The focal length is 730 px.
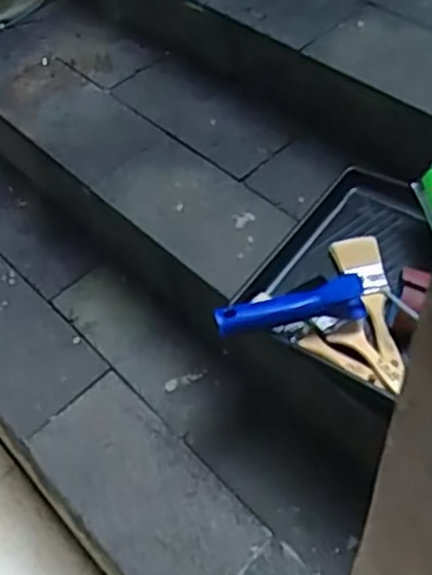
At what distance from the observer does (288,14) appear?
999 millimetres

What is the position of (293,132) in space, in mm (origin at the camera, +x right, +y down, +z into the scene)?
(113, -226, 1041)

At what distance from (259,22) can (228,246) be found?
1.110ft

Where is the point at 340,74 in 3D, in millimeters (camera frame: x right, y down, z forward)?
(172, -291, 969)

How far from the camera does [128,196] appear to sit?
100.2cm

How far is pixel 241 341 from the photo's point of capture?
1010 mm

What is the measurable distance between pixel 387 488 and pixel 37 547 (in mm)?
972

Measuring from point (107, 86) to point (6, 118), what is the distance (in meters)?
0.17

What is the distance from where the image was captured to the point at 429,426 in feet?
0.60

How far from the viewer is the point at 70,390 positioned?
1023 millimetres

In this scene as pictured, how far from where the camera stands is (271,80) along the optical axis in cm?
104.7

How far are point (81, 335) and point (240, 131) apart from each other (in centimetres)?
38.2

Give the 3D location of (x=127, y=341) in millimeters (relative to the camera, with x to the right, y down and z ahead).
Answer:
(-126, 73, 1051)

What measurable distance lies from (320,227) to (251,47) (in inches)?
12.64

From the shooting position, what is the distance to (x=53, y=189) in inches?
46.59

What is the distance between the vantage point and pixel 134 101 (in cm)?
116.3

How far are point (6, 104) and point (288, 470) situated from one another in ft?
2.31

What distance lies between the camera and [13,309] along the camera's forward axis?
1.11m
